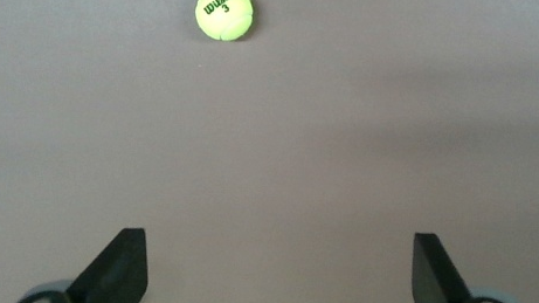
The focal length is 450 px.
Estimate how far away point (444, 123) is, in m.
0.624
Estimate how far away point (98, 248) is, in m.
0.635
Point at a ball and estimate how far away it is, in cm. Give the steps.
Position in the image: (223, 8)
Edges: (195, 12), (251, 12)
Apparent span = 251 − 195 = 56 px
Real span ≈ 6.6 cm
Depth = focal length × real span / apparent span = 450 × 6.6 / 56 = 53.0 cm
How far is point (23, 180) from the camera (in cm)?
61.7
